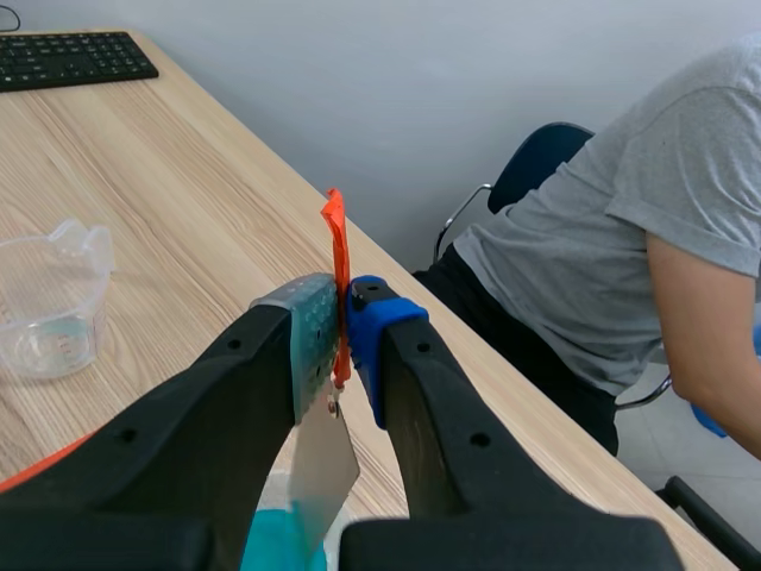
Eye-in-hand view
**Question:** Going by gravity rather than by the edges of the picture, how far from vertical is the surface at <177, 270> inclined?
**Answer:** 90°

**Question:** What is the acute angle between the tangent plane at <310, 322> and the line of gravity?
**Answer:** 21°

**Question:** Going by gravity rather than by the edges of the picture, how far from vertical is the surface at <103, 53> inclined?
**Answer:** 85°

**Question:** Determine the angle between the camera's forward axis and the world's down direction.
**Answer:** 44°

